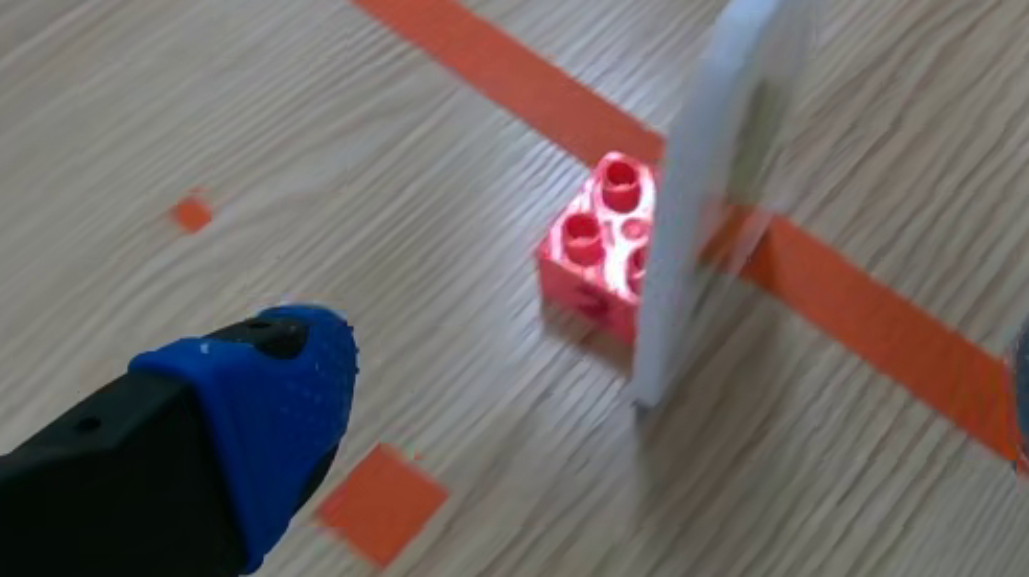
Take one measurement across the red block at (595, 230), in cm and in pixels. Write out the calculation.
Actual size ≈ 3.5 cm
Endpoints: (583, 313), (607, 156)
Apparent size = sqrt((607 - 583)^2 + (313 - 156)^2) = 159 px
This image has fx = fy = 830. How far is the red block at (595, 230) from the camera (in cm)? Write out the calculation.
Distance from the camera = focal length * actual size / apparent size = 830 * 3.5 / 159 = 18.3 cm
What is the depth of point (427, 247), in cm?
19.3
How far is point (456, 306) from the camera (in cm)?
18.6
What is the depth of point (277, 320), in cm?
10.3
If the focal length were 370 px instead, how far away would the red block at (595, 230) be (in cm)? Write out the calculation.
Distance from the camera = focal length * actual size / apparent size = 370 * 3.5 / 159 = 8.1 cm
